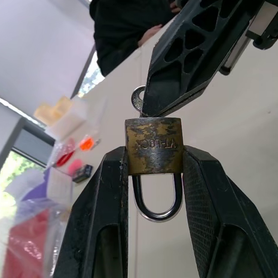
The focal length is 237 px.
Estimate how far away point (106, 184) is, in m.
0.07
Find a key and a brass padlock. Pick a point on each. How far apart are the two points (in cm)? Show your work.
Key: at (138, 99), depth ≈ 11.2 cm
Brass padlock: at (154, 145), depth ≈ 10.0 cm
Difference in the image plane ≈ 2.2 cm
Depth difference = 11.2 − 10.0 = 1.2 cm
Straight-line distance = √(difference in the image plane² + depth difference²) = √(2.2² + 1.2²) = 2.5 cm
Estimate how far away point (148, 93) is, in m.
0.11
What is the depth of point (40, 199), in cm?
44.1
